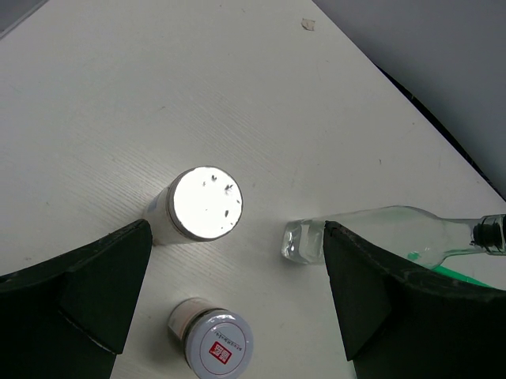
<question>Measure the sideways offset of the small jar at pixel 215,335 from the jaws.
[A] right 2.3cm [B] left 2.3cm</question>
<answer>[B] left 2.3cm</answer>
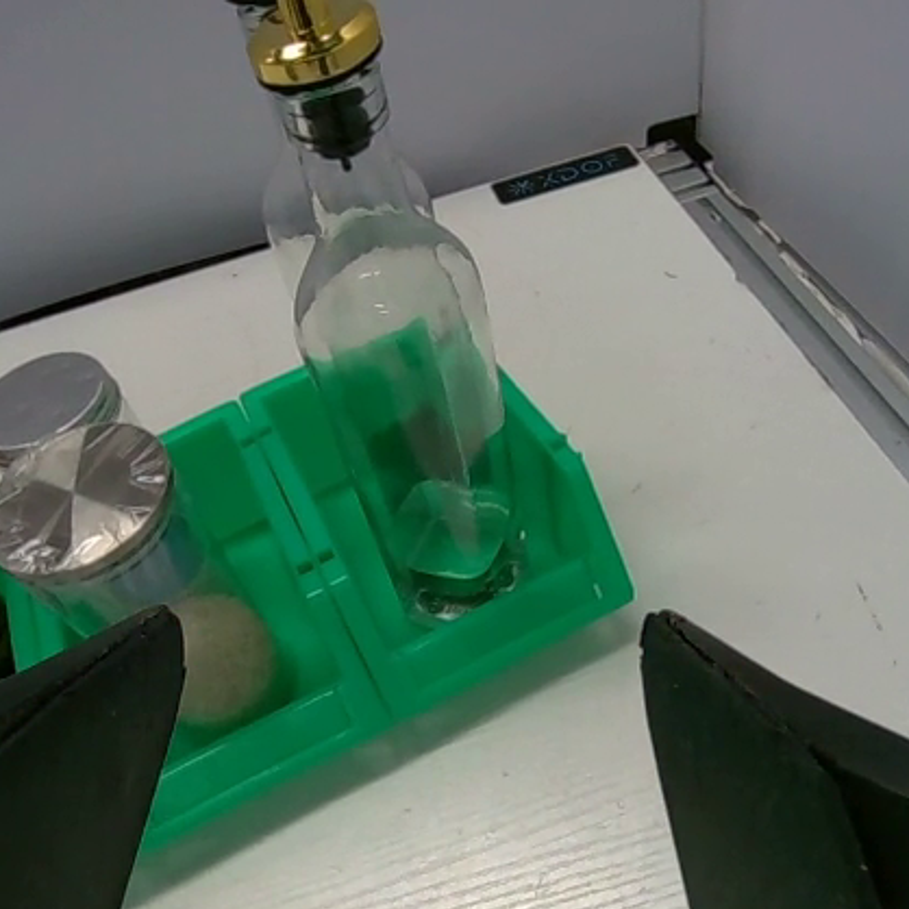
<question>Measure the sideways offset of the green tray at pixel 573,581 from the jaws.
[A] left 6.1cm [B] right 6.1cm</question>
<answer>[B] right 6.1cm</answer>
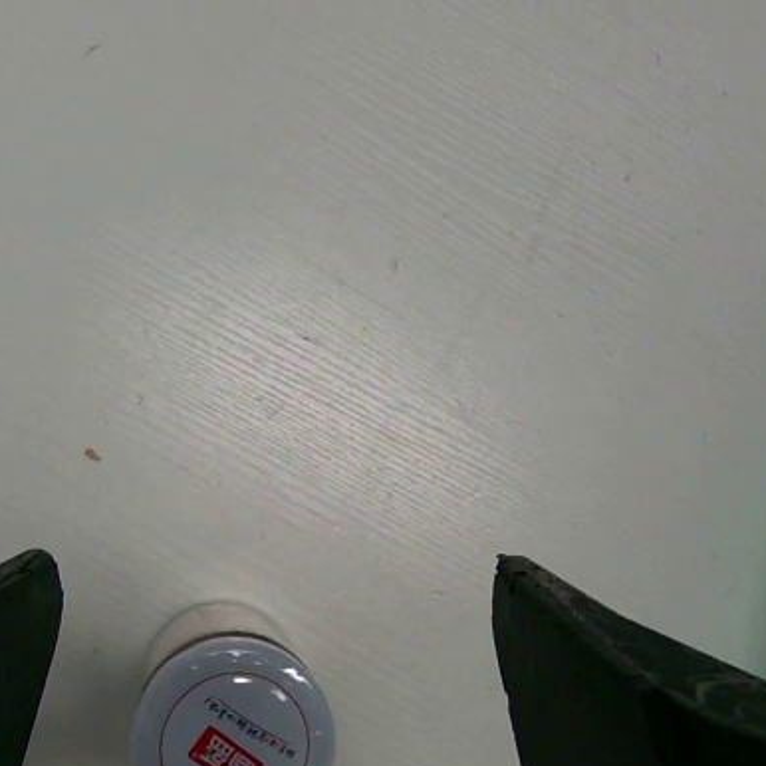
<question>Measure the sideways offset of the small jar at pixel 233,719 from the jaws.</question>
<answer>left 1.5cm</answer>
